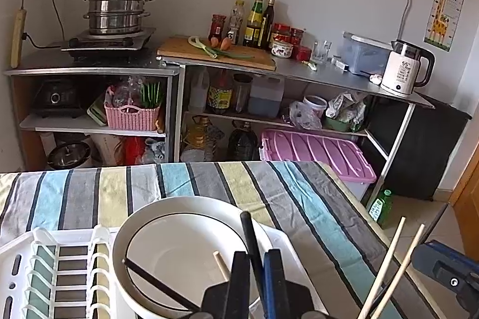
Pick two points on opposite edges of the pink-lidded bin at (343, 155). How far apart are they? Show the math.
Actual size ≈ 59.5 cm
Opposite edges: (263, 132), (375, 178)
Size in pixels = sqrt((375 - 263)^2 + (178 - 132)^2) = 121 px
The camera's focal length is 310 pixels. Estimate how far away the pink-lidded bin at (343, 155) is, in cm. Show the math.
Depth = focal length * actual size / size in pixels = 310 * 59.5 / 121 = 152.4 cm
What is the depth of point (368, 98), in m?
1.552
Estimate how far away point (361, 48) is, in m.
1.274
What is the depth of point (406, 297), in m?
0.359
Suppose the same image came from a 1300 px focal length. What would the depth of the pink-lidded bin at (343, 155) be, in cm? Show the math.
Depth = focal length * actual size / size in pixels = 1300 * 59.5 / 121 = 639.3 cm
